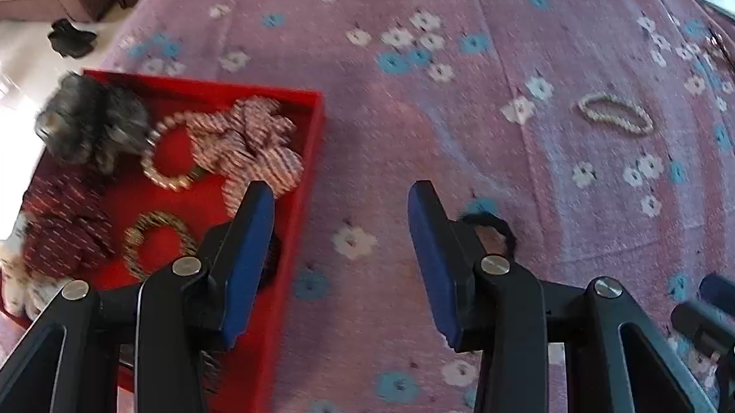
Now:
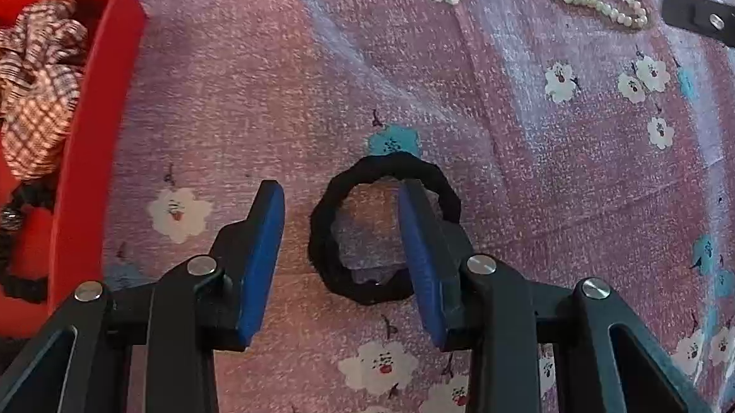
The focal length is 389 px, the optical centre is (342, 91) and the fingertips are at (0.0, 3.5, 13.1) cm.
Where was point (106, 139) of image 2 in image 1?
[308, 196]
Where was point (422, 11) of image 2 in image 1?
[501, 128]
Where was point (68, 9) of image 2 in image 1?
[275, 108]
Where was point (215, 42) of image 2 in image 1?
[375, 140]
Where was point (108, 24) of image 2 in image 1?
[316, 127]
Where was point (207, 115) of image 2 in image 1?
[372, 185]
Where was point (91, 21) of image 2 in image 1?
[297, 120]
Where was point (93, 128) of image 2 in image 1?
[306, 189]
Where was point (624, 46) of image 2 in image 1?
[632, 148]
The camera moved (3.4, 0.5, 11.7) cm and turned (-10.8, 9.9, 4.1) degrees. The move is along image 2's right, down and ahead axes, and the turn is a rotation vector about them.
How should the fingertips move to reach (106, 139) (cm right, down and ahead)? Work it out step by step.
In image 1: (308, 196)
Lens distortion: too large to triangulate
Depth by eye ≈ 13.9 cm
Right of the camera ≈ -9.8 cm
Down from the camera ≈ 2.0 cm
From the fingertips = (right, down, depth) − fingertips = (-9.8, 2.0, 13.9) − (0.0, 3.5, 13.1) = (-9.8, -1.5, 0.8) cm
Would the fingertips close on that exact spot? no
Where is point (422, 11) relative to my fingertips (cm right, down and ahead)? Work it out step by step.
In image 1: (501, 128)
Lens distortion: too large to triangulate
Depth by eye ≈ 17.8 cm
Right of the camera = (x − centre x) × depth / focal length = (422 − 342) × 17.8 / 389 = 3.7 cm
Down from the camera = (y − centre y) × depth / focal length = (11 − 91) × 17.8 / 389 = -3.7 cm
From the fingertips = (right, down, depth) − fingertips = (3.7, -3.7, 17.8) − (0.0, 3.5, 13.1) = (3.7, -7.2, 4.7) cm
Would the fingertips close on that exact spot? no
